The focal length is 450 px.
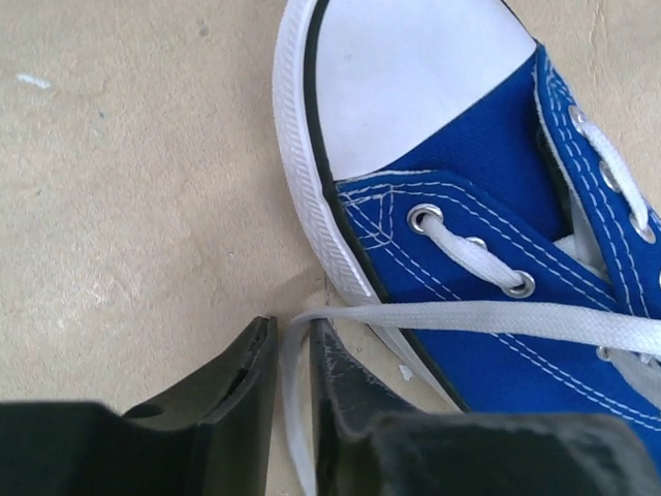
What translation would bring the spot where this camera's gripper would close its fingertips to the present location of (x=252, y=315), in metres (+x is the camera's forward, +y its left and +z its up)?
(0.004, 0.014, 0.003)

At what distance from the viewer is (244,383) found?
3.42 inches

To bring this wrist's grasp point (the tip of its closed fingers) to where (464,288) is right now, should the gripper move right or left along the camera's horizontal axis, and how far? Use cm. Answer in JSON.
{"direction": "right", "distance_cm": 5.1}

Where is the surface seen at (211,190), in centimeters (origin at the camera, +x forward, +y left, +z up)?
(14.4, 3.9, 1.9)

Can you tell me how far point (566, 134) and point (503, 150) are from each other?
0.052 ft

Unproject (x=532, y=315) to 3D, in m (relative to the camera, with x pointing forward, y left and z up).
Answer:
(0.116, -0.052, -0.017)

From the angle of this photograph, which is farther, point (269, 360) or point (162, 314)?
point (162, 314)

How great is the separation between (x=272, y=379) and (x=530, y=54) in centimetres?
11.3

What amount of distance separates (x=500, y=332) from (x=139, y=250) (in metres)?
0.11

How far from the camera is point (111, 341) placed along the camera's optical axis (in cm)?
14.1

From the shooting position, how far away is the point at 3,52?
0.13 m

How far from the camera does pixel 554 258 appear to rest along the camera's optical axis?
0.403ft

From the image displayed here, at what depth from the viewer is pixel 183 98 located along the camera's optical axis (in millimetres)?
140

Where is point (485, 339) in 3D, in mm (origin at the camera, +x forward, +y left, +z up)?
(135, -47, -28)

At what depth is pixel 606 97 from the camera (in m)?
0.18

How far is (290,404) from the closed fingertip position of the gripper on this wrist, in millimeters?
31

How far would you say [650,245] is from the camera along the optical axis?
0.12 metres

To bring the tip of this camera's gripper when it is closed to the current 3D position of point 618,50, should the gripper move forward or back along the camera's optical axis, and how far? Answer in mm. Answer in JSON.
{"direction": "forward", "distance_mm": 28}

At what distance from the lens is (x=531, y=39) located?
12.4 cm

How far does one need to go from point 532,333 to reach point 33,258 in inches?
5.79

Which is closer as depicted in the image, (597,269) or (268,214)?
(597,269)

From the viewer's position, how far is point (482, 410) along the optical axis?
142mm

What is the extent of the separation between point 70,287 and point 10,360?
29 mm

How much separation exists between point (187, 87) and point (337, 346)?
3.69 inches
